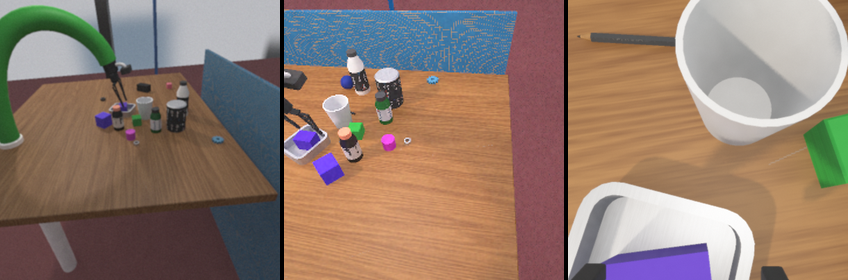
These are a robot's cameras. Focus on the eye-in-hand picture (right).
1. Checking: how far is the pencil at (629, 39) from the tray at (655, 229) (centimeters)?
My estimate is 12.9cm.
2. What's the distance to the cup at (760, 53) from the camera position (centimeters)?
17.9cm, roughly.
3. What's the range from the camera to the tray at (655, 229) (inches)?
Roughly 7.2in from the viewpoint.
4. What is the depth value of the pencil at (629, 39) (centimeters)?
About 20.7cm from the camera.
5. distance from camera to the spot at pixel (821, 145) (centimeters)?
Close to 17.6cm.
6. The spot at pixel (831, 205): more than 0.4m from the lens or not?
no
